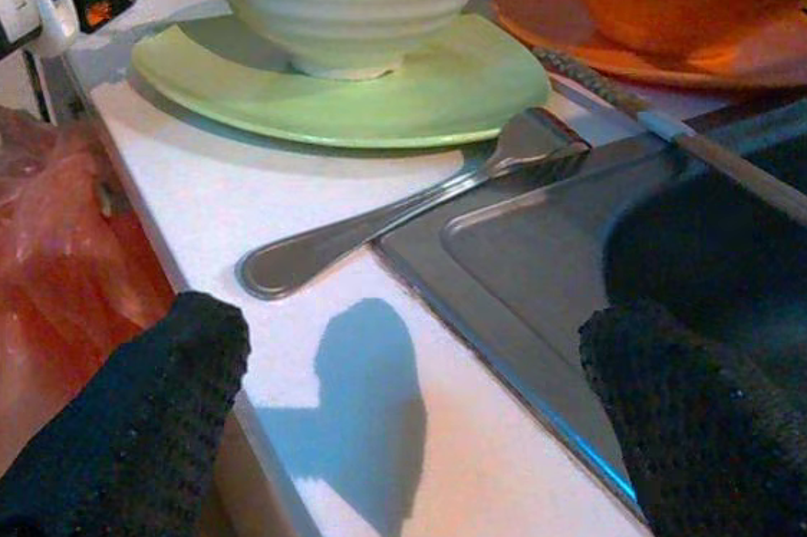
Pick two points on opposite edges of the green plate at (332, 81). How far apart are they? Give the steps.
True size ~ 20.9 cm
Edge pixels: (147, 84), (547, 79)
Apparent size = sqrt((547 - 147)**2 + (84 - 79)**2) = 400 px
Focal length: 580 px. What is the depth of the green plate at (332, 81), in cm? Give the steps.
Depth = focal length * true size / apparent size = 580 * 20.9 / 400 = 30.3 cm
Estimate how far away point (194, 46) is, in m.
0.336
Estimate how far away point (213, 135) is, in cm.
27.4
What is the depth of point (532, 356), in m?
0.173
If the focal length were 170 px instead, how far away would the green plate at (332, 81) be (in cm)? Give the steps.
Depth = focal length * true size / apparent size = 170 * 20.9 / 400 = 8.9 cm
